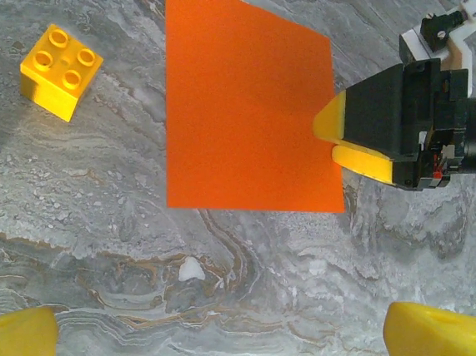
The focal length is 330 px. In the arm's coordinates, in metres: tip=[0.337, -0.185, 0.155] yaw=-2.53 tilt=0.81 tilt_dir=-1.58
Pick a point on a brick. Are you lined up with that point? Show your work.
Brick: pixel (61, 70)
Going straight down, the gripper lands at: (105, 288)
Gap right in the picture: about -0.041 m
Gap up in the picture: about 0.119 m
Picture right, in the arm's axes = (cos(yaw), sin(yaw)) = (cos(-2.53), sin(-2.53)) = (-0.819, -0.574)
Picture up, in the arm's axes = (-sin(yaw), cos(yaw)) = (0.574, -0.819)
Move = gap right * picture right + gap up * picture up = -0.041 * (-0.819, -0.574) + 0.119 * (0.574, -0.819) = (0.102, -0.074) m
Goal = tip + move = (0.337, -0.185) + (0.102, -0.074) = (0.439, -0.259) m
Distance to move = sqrt(0.102^2 + (-0.074)^2) = 0.126 m
Lined up (within 0.02 m)? 0.126 >= 0.02, so no
